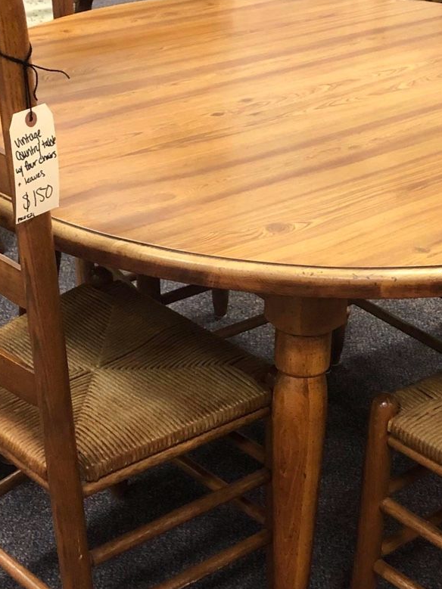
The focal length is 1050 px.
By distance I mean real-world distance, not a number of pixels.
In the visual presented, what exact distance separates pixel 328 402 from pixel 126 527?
1.81 ft

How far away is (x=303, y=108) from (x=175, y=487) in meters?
0.79

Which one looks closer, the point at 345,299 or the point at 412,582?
the point at 345,299

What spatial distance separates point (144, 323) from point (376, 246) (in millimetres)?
538

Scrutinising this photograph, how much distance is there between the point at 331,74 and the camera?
5.77 feet

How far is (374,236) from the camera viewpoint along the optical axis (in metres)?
1.22

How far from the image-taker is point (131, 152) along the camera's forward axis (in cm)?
145

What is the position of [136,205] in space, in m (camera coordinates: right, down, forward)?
(-0.10, -0.11, 1.30)

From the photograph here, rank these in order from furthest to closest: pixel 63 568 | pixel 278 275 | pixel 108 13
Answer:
pixel 108 13 > pixel 63 568 > pixel 278 275

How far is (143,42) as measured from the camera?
1.88 metres

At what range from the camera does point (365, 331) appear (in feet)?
8.08

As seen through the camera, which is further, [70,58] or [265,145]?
[70,58]

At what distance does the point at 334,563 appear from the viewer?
5.97ft

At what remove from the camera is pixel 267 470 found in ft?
5.19

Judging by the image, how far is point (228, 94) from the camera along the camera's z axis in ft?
5.44

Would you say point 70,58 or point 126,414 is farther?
point 70,58

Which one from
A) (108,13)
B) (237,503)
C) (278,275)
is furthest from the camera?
(108,13)

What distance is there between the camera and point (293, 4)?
2.16m

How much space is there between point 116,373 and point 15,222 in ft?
1.40

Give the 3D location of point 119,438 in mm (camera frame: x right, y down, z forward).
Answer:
(-131, 187, 1392)

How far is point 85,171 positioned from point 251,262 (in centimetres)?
34

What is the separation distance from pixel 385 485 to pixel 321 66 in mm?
730

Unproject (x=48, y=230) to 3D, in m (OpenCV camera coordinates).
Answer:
(-0.19, -0.07, 1.16)
